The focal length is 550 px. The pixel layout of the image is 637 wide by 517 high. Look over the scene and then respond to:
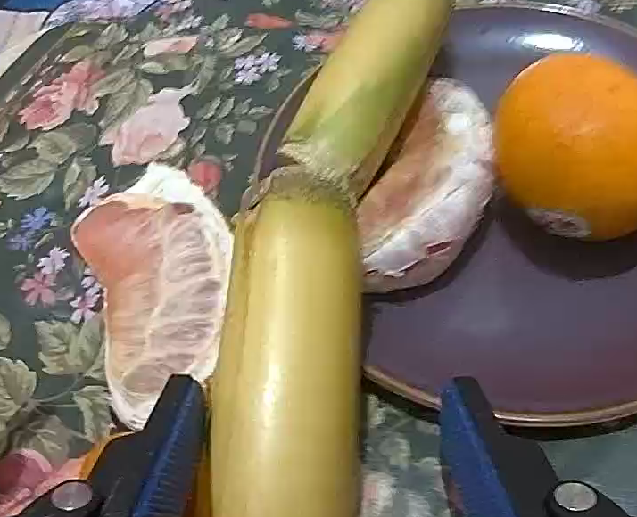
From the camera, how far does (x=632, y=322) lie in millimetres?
148

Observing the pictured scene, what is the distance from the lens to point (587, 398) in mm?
130

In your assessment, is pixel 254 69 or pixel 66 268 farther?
pixel 254 69

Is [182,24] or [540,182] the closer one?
[540,182]

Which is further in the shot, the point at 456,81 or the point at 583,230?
the point at 456,81

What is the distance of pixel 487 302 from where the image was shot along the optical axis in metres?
0.166

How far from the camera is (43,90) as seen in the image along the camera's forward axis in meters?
0.273

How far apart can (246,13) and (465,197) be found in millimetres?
233

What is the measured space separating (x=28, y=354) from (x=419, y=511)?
0.140 meters

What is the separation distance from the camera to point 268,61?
0.846 feet

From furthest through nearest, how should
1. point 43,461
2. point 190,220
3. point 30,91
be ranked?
point 30,91 → point 190,220 → point 43,461

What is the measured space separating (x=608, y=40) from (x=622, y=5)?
0.427 ft

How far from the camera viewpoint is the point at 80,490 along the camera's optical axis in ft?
0.241

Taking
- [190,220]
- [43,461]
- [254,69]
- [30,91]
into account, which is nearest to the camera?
[43,461]

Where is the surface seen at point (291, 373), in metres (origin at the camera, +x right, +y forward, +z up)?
(-0.006, 0.119, -0.025)

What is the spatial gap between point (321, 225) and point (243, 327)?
3.1 cm

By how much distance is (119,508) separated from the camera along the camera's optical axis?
7.1cm

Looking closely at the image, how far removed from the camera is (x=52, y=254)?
7.94 inches

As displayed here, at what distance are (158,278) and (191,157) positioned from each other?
77mm

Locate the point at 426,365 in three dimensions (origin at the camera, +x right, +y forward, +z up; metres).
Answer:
(0.030, 0.148, -0.030)

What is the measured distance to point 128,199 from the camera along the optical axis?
0.206 metres

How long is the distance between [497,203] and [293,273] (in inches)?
3.61

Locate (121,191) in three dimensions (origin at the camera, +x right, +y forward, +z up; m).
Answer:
(-0.082, 0.219, 0.028)
